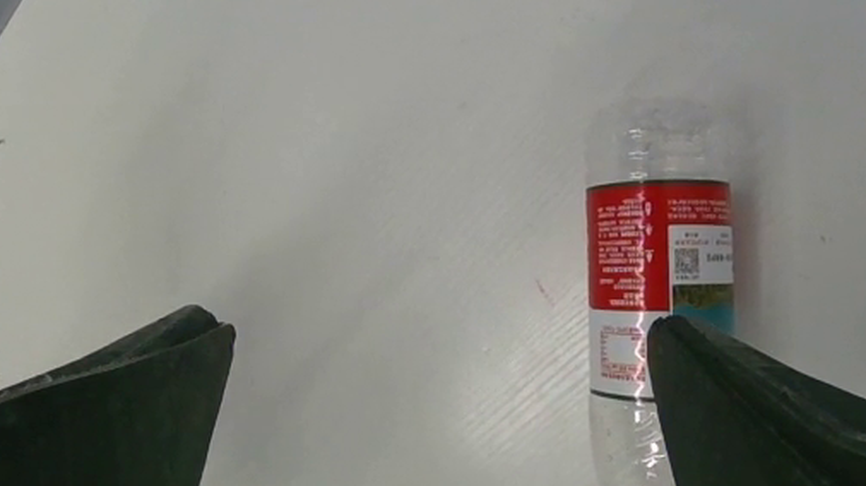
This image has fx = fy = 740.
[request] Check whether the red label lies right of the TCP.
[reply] Yes
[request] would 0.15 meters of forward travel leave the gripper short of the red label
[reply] No
